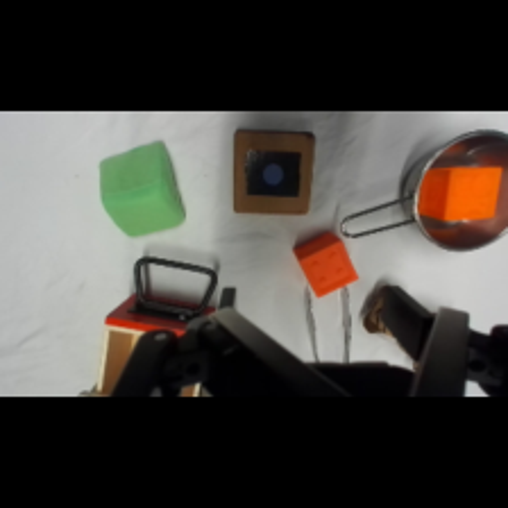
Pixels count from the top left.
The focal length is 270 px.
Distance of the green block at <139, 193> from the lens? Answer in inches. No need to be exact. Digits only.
12

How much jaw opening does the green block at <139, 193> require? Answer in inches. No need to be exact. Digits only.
3

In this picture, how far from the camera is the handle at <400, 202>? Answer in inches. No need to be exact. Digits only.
14

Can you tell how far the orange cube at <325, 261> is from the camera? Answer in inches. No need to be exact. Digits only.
13

